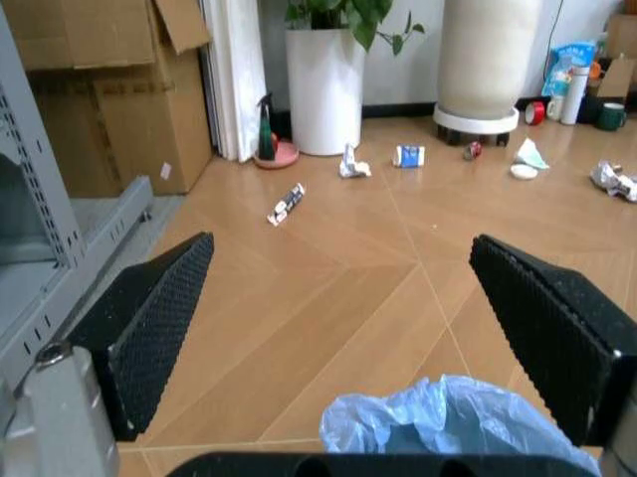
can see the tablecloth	NO
depth of the bag at column 458, row 428	28.7 centimetres
the point at column 474, row 178 distance from viewpoint	126.7 centimetres
